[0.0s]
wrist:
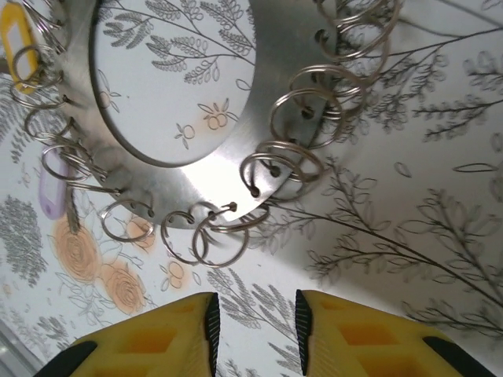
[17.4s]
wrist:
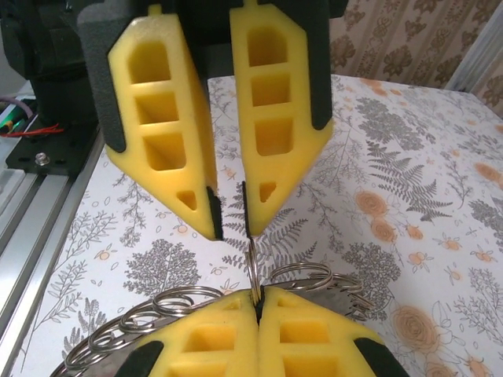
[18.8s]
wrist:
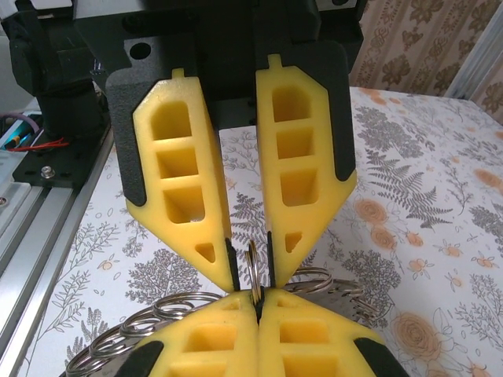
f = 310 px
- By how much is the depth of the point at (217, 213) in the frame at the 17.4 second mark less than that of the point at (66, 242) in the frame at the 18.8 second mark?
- 0.189 m
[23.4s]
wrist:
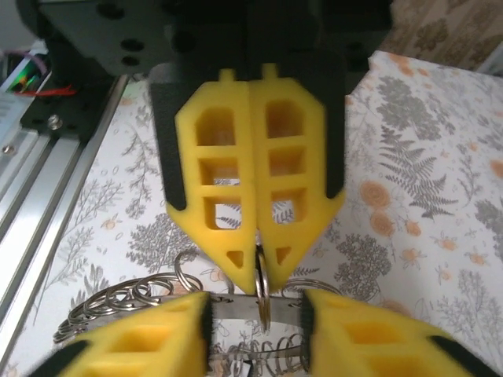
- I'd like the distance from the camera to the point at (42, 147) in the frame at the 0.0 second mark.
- 0.174 m
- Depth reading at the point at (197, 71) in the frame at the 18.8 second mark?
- 0.090 m
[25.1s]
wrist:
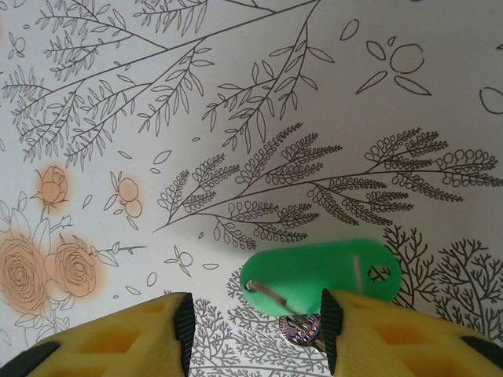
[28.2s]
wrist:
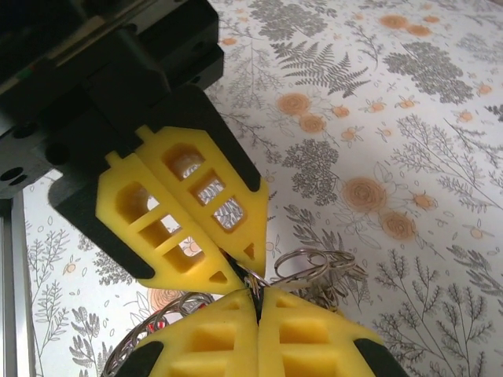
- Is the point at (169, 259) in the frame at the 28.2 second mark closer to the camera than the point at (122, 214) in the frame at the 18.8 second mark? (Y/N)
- Y
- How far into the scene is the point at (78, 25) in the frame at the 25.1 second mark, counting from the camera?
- 0.123 m
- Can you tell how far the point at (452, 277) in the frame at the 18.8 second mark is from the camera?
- 0.319 m
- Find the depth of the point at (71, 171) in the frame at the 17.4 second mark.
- 0.319 m
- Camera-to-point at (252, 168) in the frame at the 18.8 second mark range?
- 0.399 m
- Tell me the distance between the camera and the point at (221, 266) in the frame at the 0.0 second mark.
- 0.130 m
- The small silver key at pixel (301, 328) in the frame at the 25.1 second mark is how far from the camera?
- 0.103 m
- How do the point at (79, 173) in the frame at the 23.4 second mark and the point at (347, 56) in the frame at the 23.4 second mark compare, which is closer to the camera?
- the point at (347, 56) in the frame at the 23.4 second mark
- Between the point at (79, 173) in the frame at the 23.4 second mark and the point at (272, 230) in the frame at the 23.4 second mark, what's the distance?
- 0.286 m
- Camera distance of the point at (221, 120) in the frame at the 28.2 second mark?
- 0.090 m
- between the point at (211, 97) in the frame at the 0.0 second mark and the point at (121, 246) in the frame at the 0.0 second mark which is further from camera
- the point at (121, 246) in the frame at the 0.0 second mark
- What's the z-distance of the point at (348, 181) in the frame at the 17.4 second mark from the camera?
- 0.393 m
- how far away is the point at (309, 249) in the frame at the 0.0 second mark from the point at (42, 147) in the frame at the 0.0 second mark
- 0.161 m
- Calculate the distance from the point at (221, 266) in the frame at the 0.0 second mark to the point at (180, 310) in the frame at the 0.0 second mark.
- 0.053 m
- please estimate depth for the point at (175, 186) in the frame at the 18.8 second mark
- 0.087 m
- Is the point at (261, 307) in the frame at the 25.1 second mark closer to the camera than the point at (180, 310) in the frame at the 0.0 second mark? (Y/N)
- N
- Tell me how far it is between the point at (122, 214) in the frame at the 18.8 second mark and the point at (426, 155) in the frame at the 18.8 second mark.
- 0.452 m
